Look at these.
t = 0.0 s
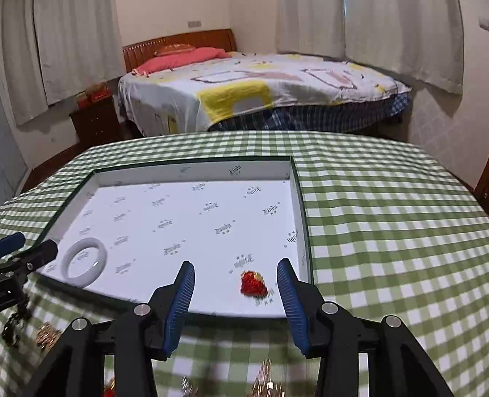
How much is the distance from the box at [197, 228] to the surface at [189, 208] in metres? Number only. 0.039
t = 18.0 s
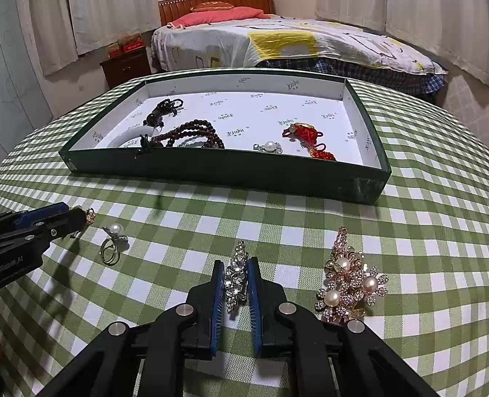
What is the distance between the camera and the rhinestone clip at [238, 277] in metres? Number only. 0.117
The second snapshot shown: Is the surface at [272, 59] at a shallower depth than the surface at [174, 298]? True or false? false
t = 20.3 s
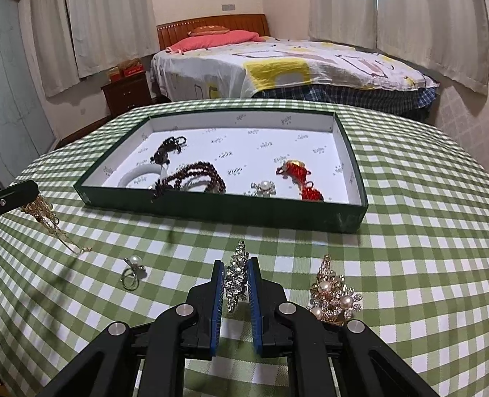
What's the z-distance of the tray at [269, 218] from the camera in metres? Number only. 0.188
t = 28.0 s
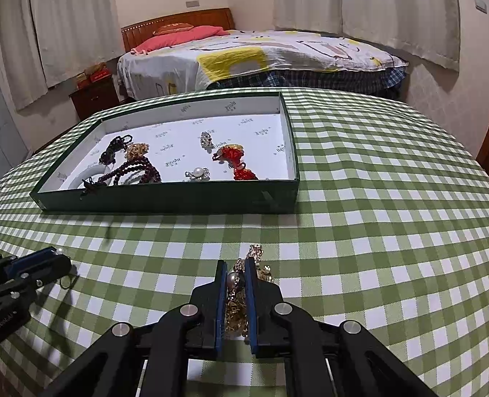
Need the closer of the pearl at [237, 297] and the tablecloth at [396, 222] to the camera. pearl
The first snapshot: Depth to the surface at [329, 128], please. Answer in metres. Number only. 0.811
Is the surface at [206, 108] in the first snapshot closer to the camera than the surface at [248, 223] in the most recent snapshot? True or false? false
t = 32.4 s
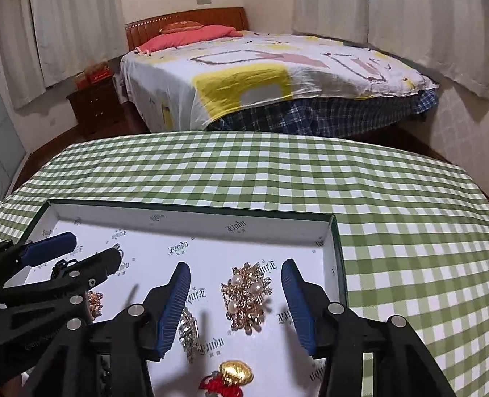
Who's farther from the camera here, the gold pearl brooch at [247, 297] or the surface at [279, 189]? surface at [279, 189]
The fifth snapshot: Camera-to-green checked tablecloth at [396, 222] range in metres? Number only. 0.194
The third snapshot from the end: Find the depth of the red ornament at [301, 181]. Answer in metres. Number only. 0.228
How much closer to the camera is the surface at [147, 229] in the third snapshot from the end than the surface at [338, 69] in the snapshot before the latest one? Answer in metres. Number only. 0.543
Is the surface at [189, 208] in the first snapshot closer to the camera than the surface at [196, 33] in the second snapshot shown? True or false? true
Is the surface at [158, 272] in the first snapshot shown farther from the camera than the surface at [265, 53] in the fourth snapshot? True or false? false
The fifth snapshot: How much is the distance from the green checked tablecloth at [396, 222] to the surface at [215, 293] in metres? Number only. 0.192
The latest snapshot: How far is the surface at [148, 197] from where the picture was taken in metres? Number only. 0.251
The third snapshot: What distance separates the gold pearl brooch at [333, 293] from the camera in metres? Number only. 0.130
